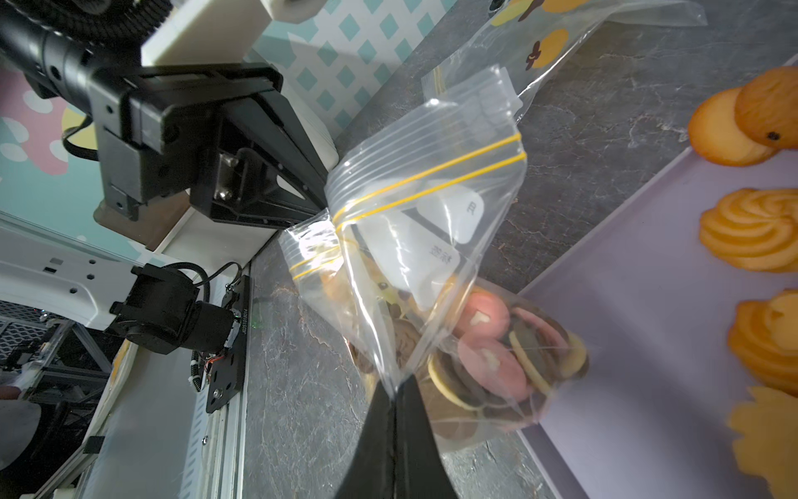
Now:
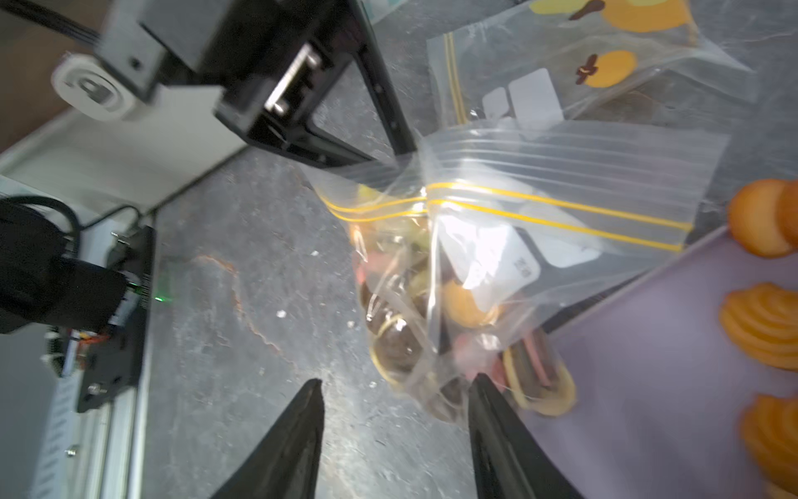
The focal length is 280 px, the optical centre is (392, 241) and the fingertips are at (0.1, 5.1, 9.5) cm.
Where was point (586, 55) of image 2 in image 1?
[532, 44]
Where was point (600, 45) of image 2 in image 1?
[542, 32]
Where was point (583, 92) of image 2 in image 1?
[532, 75]
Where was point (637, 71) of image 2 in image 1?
[570, 41]
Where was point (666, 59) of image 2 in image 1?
[592, 22]
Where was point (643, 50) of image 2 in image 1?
[574, 23]
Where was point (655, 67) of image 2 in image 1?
[584, 33]
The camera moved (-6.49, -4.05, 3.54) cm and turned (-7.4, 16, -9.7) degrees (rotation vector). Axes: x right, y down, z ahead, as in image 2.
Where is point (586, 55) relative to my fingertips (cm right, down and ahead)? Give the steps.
In image 1: (532, 44)
Lens distortion: small
With the camera's turn undone = (532, 44) rotated by (7.4, -16, 9.7) degrees = (485, 32)
Shift in x = 485 - 586 = -101 px
Pixels from centre = 485 - 392 = 93 px
Depth = (focal length · move right - pixels from centre · move ahead) / shift = (280 · (-6.49) - 93 · 3.54) / (-101) = (-1817.2 - 329.22) / (-101) = -2146.42 / (-101) = 21.3 cm
Right of the camera ≈ 14.9 cm
Down from the camera ≈ -13.2 cm
From the fingertips = (right, down, depth) - fingertips = (14.9, -13.2, 21.3) - (0.1, 5.1, 9.5) = (14.8, -18.3, 11.8) cm
Is that point where the fingertips would close? no
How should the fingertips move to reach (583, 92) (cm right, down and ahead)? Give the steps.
In image 1: (532, 75)
Lens distortion: small
With the camera's turn undone = (532, 75) rotated by (7.4, -16, 9.7) degrees = (479, 64)
Shift in x = 479 - 583 = -104 px
Pixels from centre = 479 - 392 = 87 px
Depth = (focal length · move right - pixels from centre · move ahead) / shift = (280 · (-6.49) - 87 · 3.54) / (-104) = (-1817.2 - 307.98) / (-104) = -2125.18 / (-104) = 20.4 cm
Right of the camera ≈ 14.0 cm
Down from the camera ≈ -10.2 cm
From the fingertips = (right, down, depth) - fingertips = (14.0, -10.2, 20.4) - (0.1, 5.1, 9.5) = (13.9, -15.3, 10.9) cm
Is that point where the fingertips would close? no
